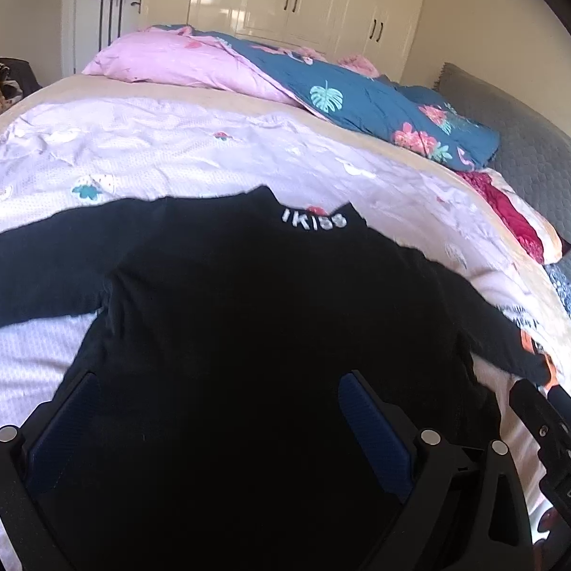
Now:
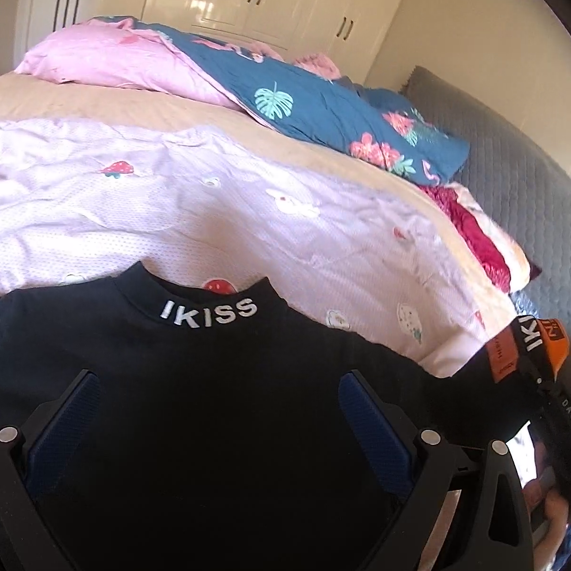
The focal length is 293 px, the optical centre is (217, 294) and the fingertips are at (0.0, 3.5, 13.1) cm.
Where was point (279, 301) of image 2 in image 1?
[361, 220]
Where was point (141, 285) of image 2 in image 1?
[268, 199]
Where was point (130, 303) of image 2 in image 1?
[259, 207]
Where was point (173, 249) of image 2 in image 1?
[279, 185]
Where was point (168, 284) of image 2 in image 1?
[282, 204]
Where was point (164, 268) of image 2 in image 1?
[276, 194]
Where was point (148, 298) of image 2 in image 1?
[272, 206]
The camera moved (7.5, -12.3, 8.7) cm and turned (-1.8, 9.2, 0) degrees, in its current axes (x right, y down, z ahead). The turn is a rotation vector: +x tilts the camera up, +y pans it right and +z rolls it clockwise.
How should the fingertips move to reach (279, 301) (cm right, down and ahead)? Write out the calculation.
Same point in image 1: (361, 220)
Lens distortion: too large to triangulate
Estimated depth ~ 29.8 cm
Right of the camera ~ 6.5 cm
Down from the camera ~ 0.7 cm
Offset = (right, down, depth) - fingertips = (6.5, 0.7, 29.8) - (0.0, 3.5, 13.1) = (6.5, -2.8, 16.7) cm
Between the fingers? no
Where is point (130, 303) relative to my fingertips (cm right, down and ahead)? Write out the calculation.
Same point in image 1: (259, 207)
Lens distortion: small
Without the rotation = (259, 207) rotated by (1.8, -9.2, 0) degrees = (212, 198)
Shift in y = 198 - 303 = -105 px
Pixels from centre = 198 - 294 = -96 px
Depth = (focal length * move down - pixels from centre * move ahead) / shift = (293 * (-12.3) - (-96) * 8.7) / (-105) = (-3603.9 - (-835.2)) / (-105) = -2768.7 / (-105) = 26.4 cm
Right of the camera ~ -8.1 cm
Down from the camera ~ 0.8 cm
Offset = (right, down, depth) - fingertips = (-8.1, 0.8, 26.4) - (0.0, 3.5, 13.1) = (-8.1, -2.7, 13.3) cm
Between the fingers? no
